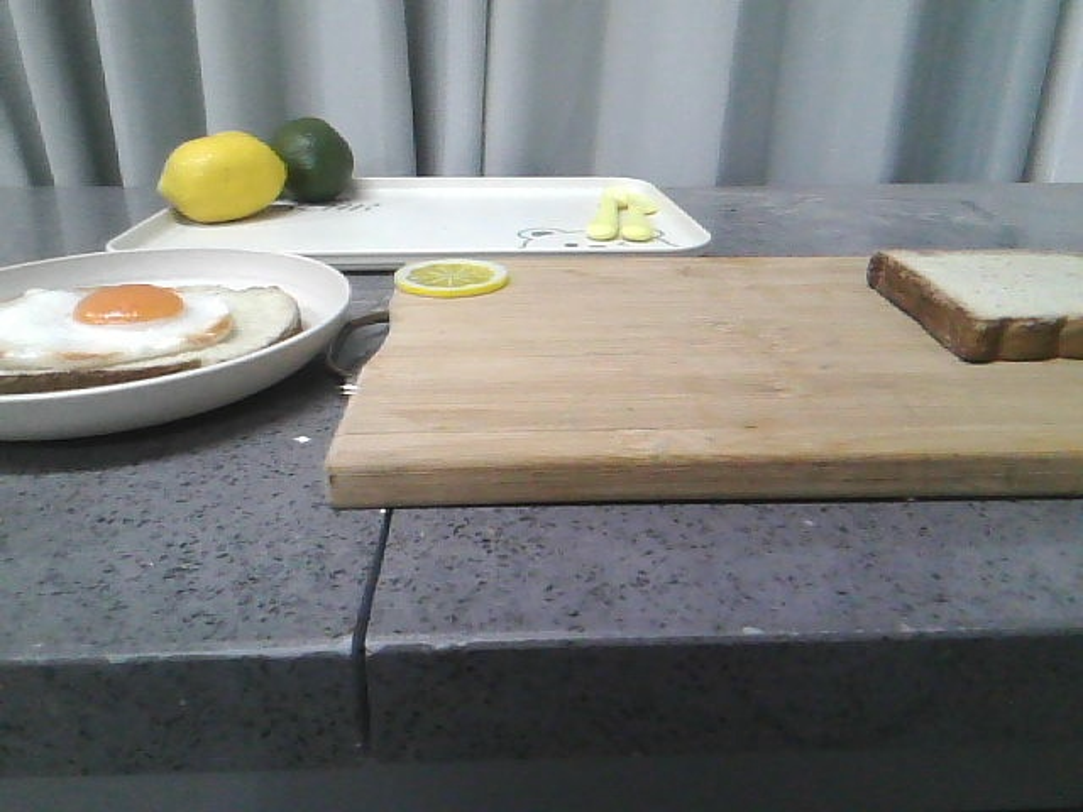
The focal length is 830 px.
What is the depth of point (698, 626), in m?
0.210
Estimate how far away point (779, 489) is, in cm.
26.1
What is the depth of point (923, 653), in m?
0.213
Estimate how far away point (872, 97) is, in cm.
79.1
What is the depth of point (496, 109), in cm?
76.6
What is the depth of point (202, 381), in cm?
28.9
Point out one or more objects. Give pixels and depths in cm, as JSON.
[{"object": "grey curtain", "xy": [95, 93], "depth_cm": 85.2}, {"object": "green lime", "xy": [317, 154], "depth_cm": 65.6}]
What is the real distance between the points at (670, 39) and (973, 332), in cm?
55.7
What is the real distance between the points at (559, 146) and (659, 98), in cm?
10.5
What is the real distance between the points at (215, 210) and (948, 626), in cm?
54.9
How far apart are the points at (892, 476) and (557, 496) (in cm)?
10.5
